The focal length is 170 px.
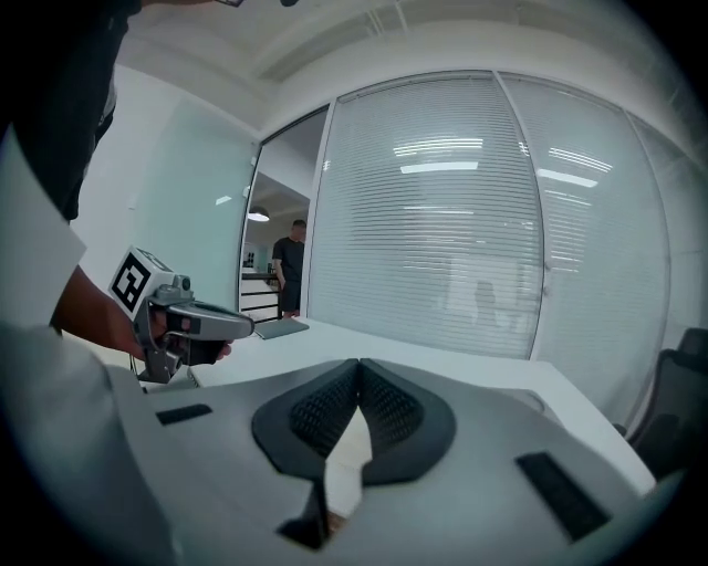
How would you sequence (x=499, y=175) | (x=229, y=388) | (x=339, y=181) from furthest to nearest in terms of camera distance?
(x=339, y=181) → (x=499, y=175) → (x=229, y=388)

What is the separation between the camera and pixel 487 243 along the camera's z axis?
20.88 inches

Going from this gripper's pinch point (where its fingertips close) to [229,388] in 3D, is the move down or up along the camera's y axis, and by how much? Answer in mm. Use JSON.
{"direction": "down", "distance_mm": 188}

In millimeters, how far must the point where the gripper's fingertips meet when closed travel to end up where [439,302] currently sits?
607

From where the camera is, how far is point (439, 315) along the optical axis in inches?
24.08

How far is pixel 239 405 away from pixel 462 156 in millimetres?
1091

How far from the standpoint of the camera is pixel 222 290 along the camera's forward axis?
124.6 centimetres

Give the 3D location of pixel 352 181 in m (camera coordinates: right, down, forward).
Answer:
(-0.026, -0.519, 0.805)

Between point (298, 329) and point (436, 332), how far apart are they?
0.577 m

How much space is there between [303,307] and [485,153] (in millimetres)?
1175

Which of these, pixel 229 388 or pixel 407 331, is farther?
pixel 407 331

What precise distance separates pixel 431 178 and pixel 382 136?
395 millimetres

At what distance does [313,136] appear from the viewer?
1975 mm

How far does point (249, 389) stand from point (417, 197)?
0.862 metres

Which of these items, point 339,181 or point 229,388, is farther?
point 339,181

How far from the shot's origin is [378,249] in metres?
0.735

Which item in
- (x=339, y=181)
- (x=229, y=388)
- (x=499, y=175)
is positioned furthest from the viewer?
(x=339, y=181)

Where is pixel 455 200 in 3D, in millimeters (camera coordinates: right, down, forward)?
(397, -323, 582)

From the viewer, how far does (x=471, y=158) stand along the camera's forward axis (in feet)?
1.759

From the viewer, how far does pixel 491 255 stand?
1.715 feet

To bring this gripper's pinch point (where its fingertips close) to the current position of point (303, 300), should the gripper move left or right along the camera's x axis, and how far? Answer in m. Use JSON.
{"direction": "left", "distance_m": 0.293}

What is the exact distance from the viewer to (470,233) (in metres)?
0.560

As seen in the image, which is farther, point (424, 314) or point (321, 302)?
point (321, 302)

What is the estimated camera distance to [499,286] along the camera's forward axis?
50.9cm

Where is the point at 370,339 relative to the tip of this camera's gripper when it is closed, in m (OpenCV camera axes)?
(0.060, 0.194, 0.558)

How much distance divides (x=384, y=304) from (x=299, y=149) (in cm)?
271.4

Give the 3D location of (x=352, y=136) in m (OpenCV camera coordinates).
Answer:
(-0.029, -0.856, 0.811)
